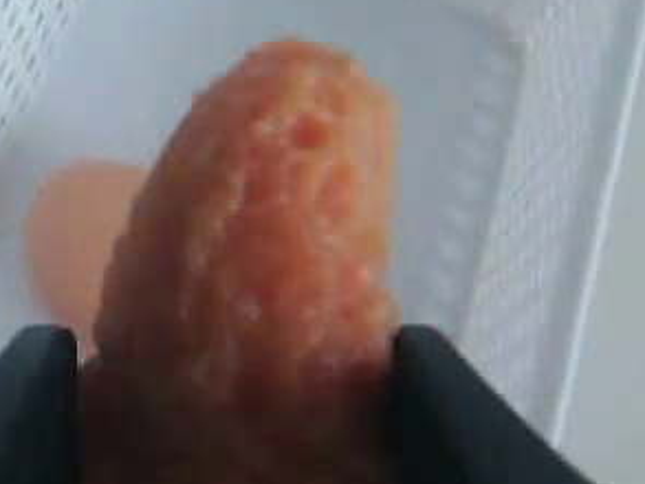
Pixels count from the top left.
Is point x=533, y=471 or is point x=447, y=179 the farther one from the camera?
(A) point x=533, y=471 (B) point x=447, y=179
(B)
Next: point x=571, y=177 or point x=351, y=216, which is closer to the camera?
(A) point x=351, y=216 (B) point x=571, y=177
(A)
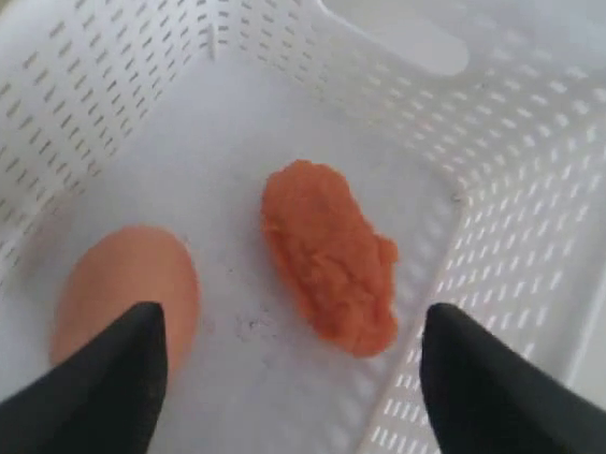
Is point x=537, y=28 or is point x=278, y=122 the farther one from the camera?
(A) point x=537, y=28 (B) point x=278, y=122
(B)
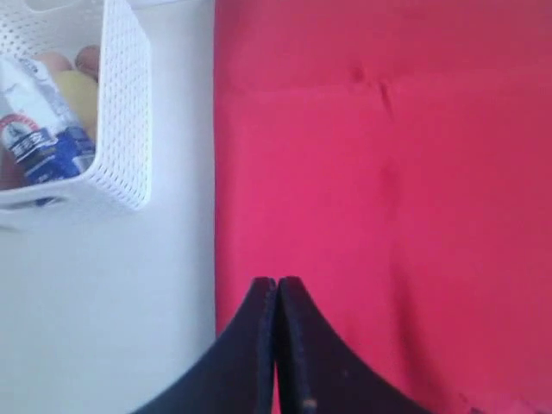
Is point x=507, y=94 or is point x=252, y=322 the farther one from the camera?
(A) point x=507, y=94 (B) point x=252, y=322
(A)
